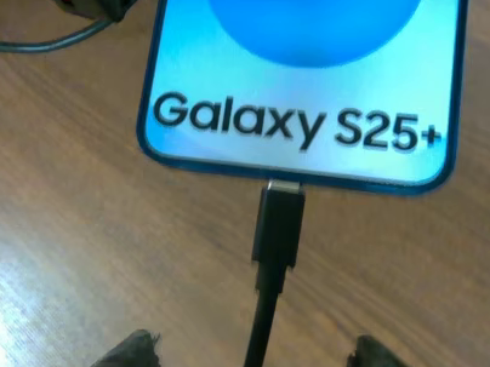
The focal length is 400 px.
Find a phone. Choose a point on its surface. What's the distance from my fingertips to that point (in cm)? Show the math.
Where the fingertips would meet: at (255, 352), depth ≈ 9.5 cm
Phone: at (303, 82), depth ≈ 9.2 cm
Ahead = object depth - fingertip depth = 9.2 - 9.5 = -0.3 cm
Right of the fingertips ≈ 1.1 cm
Down from the fingertips ≈ -6.4 cm
Total distance = √(ahead² + right² + down²) = √((-0.3)² + 1.1² + (-6.4)²) = 6.5 cm
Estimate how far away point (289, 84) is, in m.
0.093
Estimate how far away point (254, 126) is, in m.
0.092
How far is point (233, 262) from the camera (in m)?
0.293
